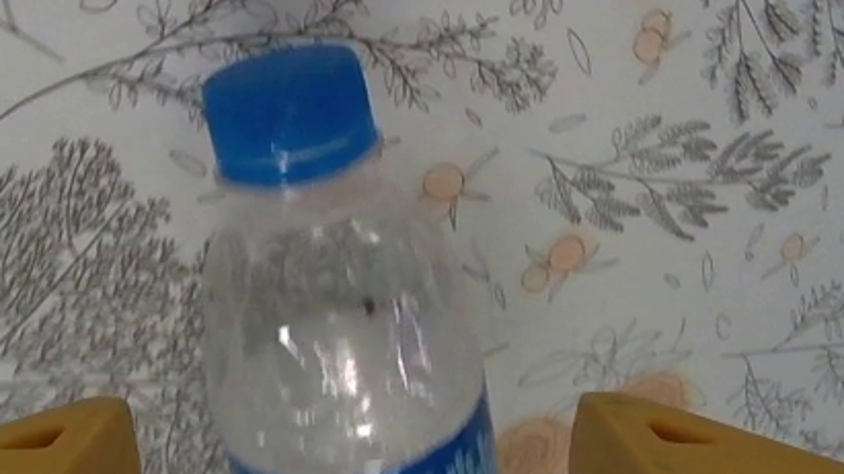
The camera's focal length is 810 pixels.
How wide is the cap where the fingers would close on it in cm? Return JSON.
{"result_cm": 2.8}
